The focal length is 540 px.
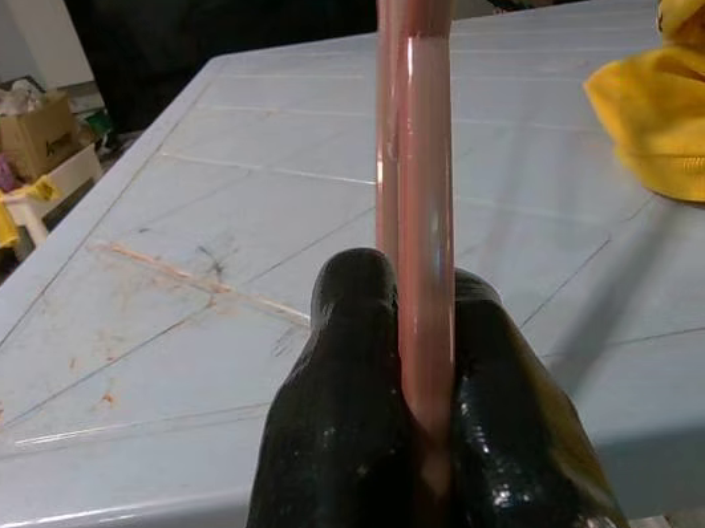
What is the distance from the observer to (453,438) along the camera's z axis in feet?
0.198

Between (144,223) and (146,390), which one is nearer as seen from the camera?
(146,390)

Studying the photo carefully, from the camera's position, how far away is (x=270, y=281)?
24.7cm

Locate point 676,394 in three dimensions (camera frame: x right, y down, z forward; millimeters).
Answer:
(96, 39, 155)

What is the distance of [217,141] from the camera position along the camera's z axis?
452 millimetres

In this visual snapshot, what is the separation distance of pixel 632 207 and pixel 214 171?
27.4 centimetres

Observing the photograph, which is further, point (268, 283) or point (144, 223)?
point (144, 223)

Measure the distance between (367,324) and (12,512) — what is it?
6.23 inches

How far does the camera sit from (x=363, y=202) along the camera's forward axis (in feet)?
0.981

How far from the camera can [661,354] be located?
0.169 meters

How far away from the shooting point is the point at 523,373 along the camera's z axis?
6.2 centimetres

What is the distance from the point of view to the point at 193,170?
40.0 centimetres

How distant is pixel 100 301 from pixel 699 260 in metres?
0.262

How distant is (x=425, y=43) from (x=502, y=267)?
167 mm

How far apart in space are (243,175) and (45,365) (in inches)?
7.26

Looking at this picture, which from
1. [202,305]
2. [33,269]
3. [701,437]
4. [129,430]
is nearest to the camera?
[701,437]

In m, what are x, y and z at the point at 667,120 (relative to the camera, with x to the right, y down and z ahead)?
(0.147, -0.067, 0.242)

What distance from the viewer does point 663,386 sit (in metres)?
0.159

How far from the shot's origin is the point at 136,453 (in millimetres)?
176

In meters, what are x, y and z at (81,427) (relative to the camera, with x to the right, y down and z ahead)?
(-0.094, 0.057, 0.190)

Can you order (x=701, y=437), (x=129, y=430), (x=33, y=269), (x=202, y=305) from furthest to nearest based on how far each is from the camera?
(x=33, y=269) > (x=202, y=305) > (x=129, y=430) > (x=701, y=437)

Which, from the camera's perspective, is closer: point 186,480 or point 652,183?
point 186,480

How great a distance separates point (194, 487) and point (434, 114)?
138 millimetres
